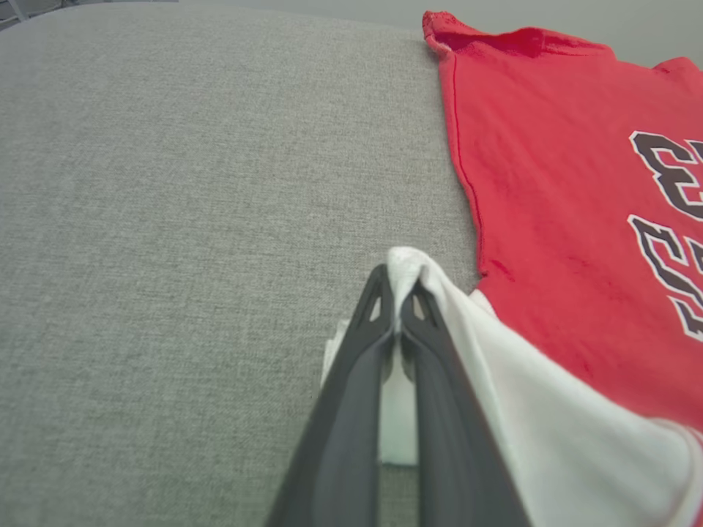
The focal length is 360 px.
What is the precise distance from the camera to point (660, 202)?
0.18 metres

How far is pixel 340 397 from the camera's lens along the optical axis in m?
0.07

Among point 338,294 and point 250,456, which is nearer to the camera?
point 250,456

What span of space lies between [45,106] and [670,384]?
1.095ft

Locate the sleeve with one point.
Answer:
(536, 409)

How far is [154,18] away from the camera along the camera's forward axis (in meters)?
0.29

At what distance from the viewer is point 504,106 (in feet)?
0.74

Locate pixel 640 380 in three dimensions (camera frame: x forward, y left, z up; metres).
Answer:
(0.122, -0.107, -0.044)

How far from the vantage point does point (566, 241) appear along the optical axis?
0.524 feet

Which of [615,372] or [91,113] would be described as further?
[91,113]

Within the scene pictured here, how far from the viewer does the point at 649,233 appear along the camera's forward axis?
16.8 centimetres

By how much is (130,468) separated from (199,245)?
8.1 cm

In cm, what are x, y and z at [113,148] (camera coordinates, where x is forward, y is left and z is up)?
(18.5, 12.0, 5.8)

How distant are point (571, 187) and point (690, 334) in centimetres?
8.9

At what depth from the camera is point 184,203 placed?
0.544 ft

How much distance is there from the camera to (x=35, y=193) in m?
0.17

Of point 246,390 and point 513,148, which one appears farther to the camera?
point 513,148

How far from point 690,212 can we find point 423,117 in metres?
0.16
